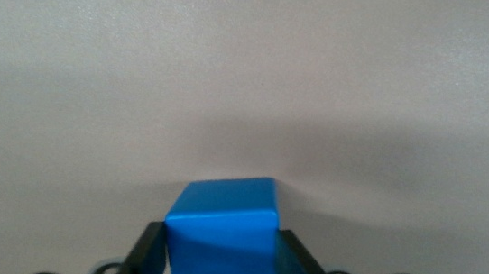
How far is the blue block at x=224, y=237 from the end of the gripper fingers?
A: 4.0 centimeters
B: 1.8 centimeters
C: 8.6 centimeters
B

